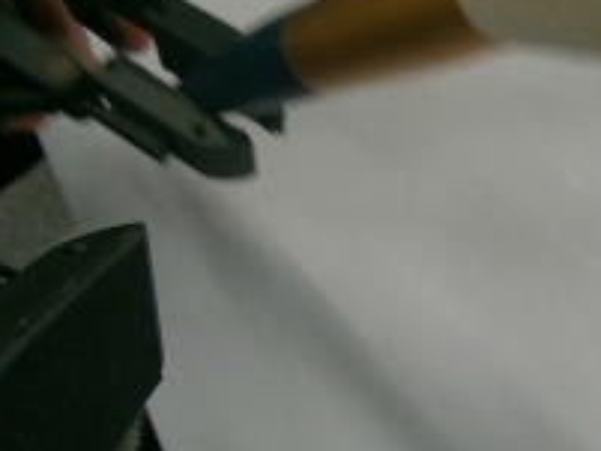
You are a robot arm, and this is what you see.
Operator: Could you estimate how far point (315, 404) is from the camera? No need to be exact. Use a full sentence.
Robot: The distance between the camera and point (315, 404) comes out to 9 in.
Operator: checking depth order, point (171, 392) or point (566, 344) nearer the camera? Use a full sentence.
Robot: Of the two, point (171, 392) and point (566, 344), the one nearest the camera is point (566, 344).
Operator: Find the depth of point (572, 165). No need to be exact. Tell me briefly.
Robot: The depth of point (572, 165) is 9 in.
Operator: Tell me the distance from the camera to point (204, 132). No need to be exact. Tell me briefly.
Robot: From the lens, point (204, 132) is about 6 in away.
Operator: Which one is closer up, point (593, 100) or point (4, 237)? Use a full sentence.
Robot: Of point (593, 100) and point (4, 237), the one in front from the camera's view is point (593, 100).
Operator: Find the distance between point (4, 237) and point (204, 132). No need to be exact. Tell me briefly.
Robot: distance from point (4, 237) to point (204, 132) is roughly 61 in
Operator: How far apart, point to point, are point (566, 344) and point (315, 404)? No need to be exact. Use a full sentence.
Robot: Point (315, 404) lies at a distance from point (566, 344) of about 3 in.
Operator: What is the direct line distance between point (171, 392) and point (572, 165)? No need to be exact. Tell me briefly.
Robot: Point (171, 392) and point (572, 165) sit about 7 in from each other.
